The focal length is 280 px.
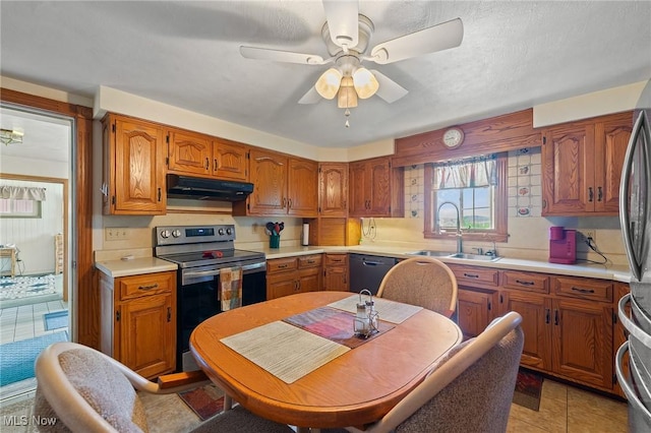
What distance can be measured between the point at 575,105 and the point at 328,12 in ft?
7.72

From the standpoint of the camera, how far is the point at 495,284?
7.90ft

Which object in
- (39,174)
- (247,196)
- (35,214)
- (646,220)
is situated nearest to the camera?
(646,220)

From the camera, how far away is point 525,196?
278 centimetres

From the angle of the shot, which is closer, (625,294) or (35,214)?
(625,294)

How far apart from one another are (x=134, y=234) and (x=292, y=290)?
1.65 meters

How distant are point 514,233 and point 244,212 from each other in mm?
2821

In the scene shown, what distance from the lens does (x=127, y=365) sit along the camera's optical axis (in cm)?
205

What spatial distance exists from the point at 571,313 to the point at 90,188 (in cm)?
395

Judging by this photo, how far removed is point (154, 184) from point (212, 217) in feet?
2.57

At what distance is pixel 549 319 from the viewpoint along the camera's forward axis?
2.16 m

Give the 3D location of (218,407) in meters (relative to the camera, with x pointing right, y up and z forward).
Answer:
(-0.73, -1.30, 1.92)

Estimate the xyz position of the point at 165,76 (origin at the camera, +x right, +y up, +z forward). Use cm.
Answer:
(-114, 99, 201)

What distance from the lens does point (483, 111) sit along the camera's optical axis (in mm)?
2609

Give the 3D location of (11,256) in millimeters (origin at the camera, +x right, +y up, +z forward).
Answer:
(-6452, -826, 5816)

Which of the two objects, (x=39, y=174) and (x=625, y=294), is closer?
(x=625, y=294)

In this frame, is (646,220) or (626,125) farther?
(626,125)

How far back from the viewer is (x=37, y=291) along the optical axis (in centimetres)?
484

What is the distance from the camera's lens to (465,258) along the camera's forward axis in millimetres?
2768

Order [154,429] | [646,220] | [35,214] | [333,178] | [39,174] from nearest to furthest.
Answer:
[646,220], [154,429], [333,178], [39,174], [35,214]

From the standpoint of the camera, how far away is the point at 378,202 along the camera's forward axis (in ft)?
12.0

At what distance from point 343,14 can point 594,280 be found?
2375 mm

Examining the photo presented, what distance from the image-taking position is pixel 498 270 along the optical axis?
2.40 m
